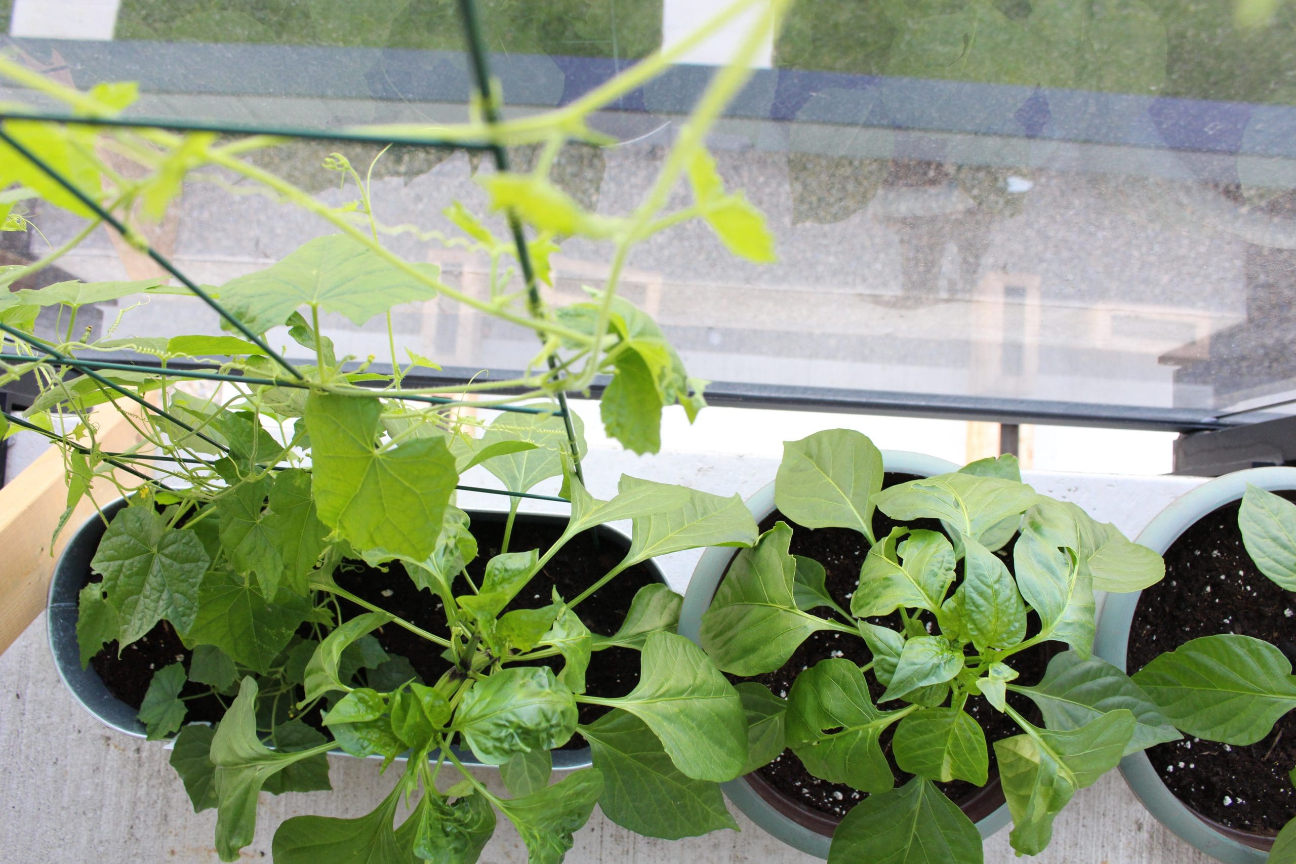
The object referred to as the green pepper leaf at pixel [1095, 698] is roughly 140 mm long.
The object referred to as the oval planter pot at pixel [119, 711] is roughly 496 mm long.
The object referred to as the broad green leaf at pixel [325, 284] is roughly 117 mm long.
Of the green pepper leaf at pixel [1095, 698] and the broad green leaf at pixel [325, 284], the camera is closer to the broad green leaf.
